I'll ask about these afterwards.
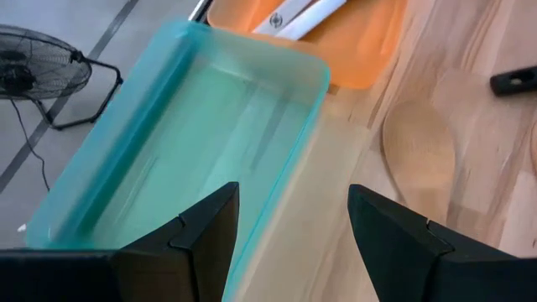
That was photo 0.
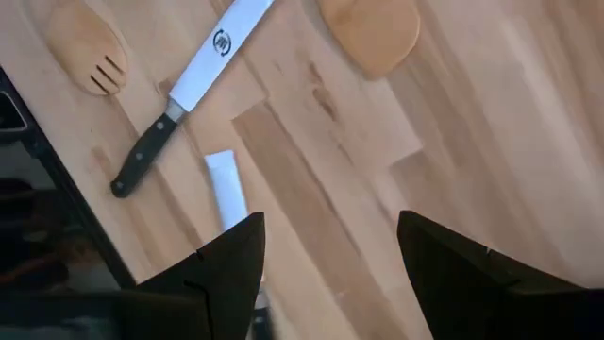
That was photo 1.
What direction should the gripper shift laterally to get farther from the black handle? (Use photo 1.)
right
